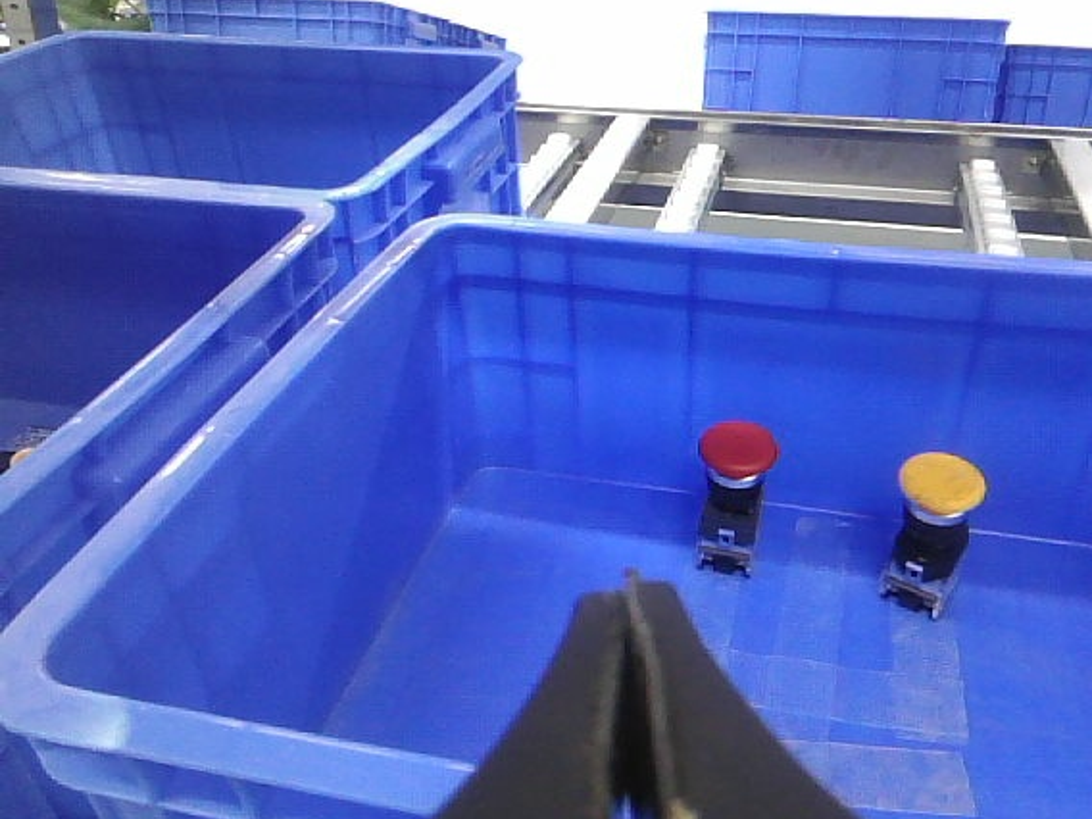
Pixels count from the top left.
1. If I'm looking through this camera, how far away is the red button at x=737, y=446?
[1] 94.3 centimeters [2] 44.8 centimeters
2
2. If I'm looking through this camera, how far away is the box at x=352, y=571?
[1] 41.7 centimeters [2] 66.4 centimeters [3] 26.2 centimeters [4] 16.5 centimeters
1
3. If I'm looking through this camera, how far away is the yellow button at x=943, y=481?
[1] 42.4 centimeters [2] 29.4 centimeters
1
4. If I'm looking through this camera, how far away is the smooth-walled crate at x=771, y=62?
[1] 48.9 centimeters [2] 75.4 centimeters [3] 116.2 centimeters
3
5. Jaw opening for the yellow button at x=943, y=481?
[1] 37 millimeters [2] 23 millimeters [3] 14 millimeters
1
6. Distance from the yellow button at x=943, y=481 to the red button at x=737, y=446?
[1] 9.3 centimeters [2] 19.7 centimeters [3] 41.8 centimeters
1
